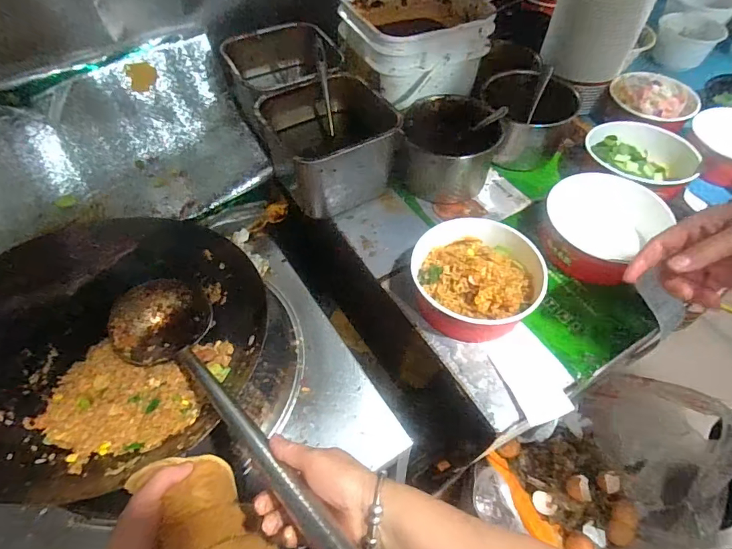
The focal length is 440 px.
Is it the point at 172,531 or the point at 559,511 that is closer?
the point at 172,531

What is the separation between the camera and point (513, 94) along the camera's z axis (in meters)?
0.81

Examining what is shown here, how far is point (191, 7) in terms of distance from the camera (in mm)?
831

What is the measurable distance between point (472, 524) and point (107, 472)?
1.259 feet

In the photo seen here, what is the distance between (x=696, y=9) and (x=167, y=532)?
4.659 ft

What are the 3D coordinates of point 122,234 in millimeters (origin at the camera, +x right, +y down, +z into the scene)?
(-366, -60, 667)

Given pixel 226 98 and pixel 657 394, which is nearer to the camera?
pixel 657 394

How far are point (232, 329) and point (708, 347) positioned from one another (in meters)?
1.67

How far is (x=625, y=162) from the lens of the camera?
0.69 meters

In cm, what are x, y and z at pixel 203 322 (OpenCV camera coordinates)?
(-23.5, 6.9, 64.3)

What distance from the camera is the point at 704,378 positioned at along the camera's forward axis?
5.047ft

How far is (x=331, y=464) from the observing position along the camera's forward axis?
355 millimetres

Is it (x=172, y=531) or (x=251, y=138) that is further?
(x=251, y=138)

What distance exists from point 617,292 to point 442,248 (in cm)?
23.1

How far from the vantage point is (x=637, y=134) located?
715mm

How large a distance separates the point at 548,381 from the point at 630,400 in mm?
393

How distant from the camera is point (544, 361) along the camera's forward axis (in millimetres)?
529

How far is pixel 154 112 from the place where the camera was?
33.19 inches

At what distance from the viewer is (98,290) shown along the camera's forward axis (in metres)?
0.65

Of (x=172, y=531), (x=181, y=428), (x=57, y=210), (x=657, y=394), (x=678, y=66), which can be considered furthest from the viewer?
(x=678, y=66)

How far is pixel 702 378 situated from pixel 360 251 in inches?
60.60

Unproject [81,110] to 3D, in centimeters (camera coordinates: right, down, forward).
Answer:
(-51.1, -29.5, 79.5)

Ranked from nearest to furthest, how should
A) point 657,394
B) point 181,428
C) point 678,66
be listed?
point 181,428
point 657,394
point 678,66
